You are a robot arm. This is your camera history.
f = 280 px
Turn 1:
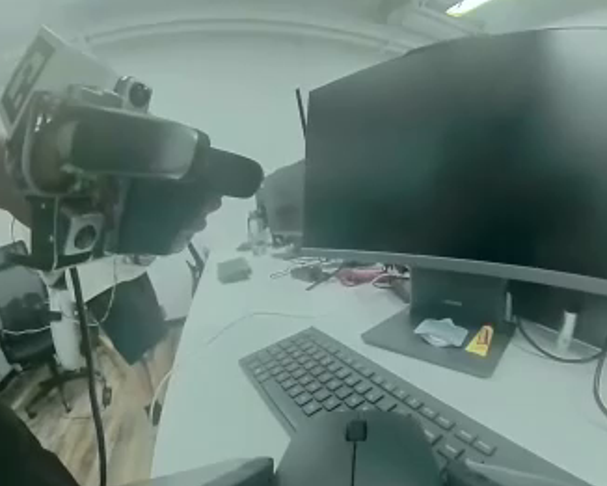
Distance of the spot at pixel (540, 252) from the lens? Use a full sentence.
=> The z-distance from the camera to the spot at pixel (540, 252) is 25.1 centimeters.
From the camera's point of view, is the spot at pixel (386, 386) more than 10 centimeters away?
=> Yes.
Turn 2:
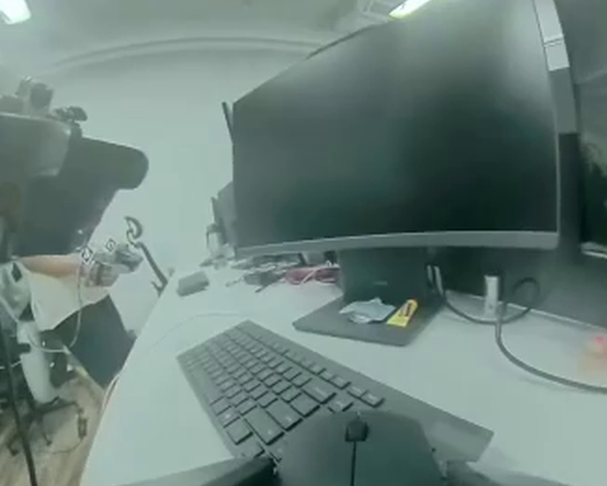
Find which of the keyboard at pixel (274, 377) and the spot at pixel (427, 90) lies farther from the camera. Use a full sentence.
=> In this photo, of the keyboard at pixel (274, 377) and the spot at pixel (427, 90), the more distant one is the spot at pixel (427, 90).
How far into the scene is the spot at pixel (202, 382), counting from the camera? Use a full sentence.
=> The spot at pixel (202, 382) sits 30.9 centimeters from the camera.
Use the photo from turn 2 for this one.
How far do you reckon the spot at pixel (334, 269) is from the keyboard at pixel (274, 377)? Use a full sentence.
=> Measured in 3D, the distance from the spot at pixel (334, 269) to the keyboard at pixel (274, 377) is 56.0 centimeters.
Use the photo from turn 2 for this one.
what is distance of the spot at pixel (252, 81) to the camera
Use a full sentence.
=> The camera is separated from the spot at pixel (252, 81) by 312.9 centimeters.
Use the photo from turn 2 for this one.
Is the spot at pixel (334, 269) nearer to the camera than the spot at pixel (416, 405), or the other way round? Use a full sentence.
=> Of the two, the spot at pixel (416, 405) and the spot at pixel (334, 269), the one nearest the camera is the spot at pixel (416, 405).
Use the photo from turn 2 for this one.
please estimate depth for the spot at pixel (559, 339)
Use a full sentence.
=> The spot at pixel (559, 339) has a depth from the camera of 24.1 centimeters.
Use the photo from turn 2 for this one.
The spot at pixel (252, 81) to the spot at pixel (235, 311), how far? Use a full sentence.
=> A string stretched from the spot at pixel (252, 81) to the spot at pixel (235, 311) would measure 319.1 centimeters.
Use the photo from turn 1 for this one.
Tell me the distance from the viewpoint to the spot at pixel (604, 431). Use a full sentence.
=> The camera's distance to the spot at pixel (604, 431) comes out to 13.6 centimeters.
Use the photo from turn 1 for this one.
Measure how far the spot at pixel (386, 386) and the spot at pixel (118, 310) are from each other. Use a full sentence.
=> The spot at pixel (118, 310) lies at a distance from the spot at pixel (386, 386) of about 124.1 centimeters.
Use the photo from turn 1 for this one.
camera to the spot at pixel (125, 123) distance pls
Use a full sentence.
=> The spot at pixel (125, 123) appears at a camera distance of 12.5 centimeters.
